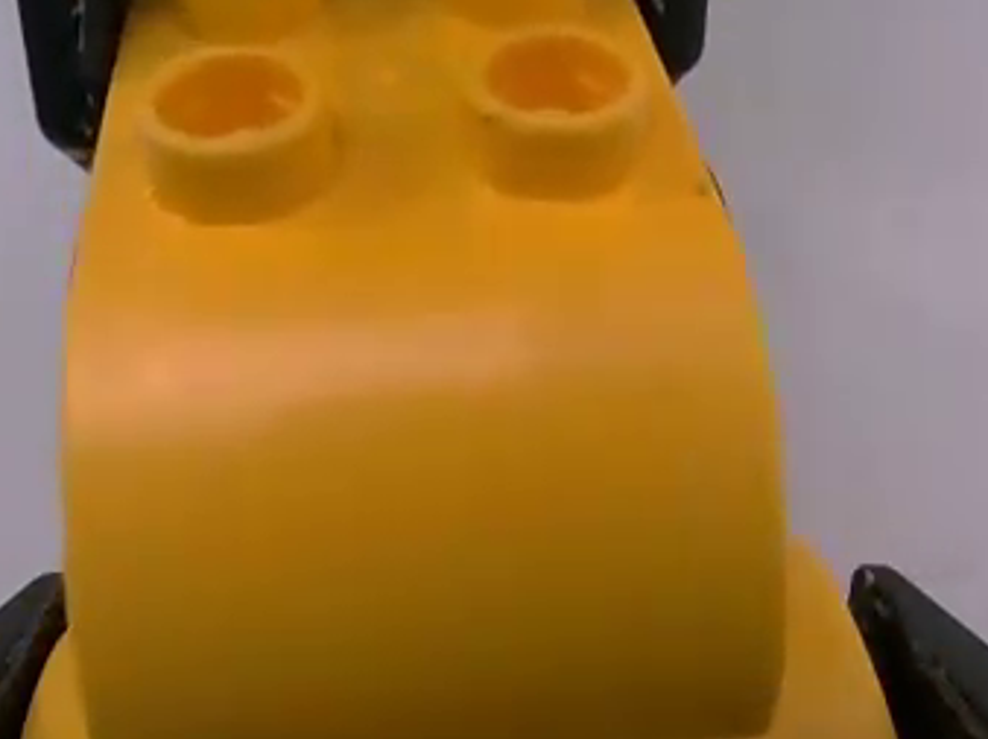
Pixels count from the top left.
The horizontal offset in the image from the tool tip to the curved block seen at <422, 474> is 0.3cm to the left.
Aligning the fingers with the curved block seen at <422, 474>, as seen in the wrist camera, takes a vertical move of 3.9cm up.
